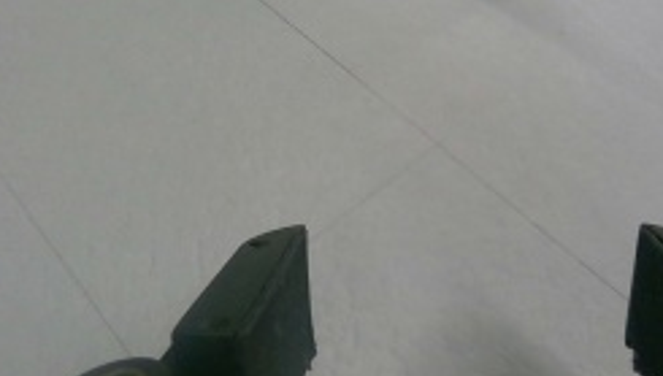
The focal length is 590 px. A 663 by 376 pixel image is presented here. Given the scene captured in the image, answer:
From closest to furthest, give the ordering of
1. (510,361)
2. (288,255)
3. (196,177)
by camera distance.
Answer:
(288,255) < (510,361) < (196,177)

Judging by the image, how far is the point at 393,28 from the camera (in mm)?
191

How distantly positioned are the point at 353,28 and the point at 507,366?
11.7 cm

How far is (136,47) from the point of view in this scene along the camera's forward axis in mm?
195

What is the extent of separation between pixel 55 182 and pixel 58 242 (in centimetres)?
1.9

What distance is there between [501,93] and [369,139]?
0.139 ft

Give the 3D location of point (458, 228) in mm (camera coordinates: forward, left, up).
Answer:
(147, -32, -10)

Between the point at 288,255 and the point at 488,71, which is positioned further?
the point at 488,71

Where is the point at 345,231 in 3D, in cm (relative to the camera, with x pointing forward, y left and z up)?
(15.0, -0.4, -1.1)

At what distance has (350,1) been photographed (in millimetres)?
199

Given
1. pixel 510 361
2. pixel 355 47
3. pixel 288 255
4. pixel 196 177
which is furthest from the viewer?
pixel 355 47

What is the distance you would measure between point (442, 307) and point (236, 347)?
0.078 metres

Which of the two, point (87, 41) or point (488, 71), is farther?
point (87, 41)

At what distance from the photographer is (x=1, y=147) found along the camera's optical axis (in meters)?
0.177

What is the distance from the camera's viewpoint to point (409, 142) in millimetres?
164

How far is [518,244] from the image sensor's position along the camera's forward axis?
0.142 m

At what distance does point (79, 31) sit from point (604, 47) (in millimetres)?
165

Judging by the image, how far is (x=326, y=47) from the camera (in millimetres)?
188

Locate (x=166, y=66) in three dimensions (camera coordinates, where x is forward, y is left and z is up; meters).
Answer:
(0.190, 0.049, 0.036)

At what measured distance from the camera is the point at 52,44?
199 millimetres

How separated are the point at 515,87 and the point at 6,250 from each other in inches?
5.61

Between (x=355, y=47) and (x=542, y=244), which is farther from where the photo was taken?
(x=355, y=47)

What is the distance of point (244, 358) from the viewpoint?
68 mm
